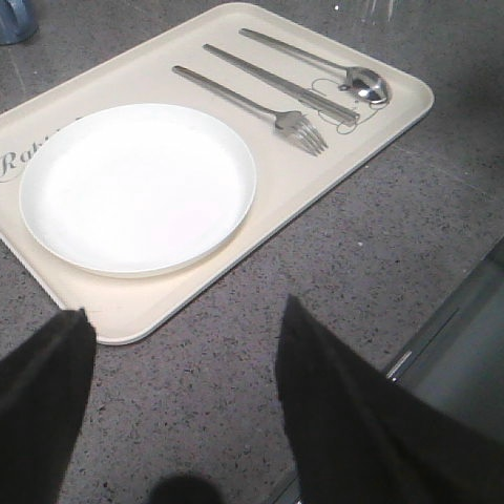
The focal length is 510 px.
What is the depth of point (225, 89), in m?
0.494
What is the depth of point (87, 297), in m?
0.355
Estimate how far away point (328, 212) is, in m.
0.394
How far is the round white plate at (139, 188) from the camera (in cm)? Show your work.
Actual size ≈ 18.1 cm
Edges: (20, 190), (254, 190)
Size in the image = 254 − 20 = 234 px
Depth = focal length × actual size ÷ size in the image = 510 × 18.1 ÷ 234 = 39.4 cm
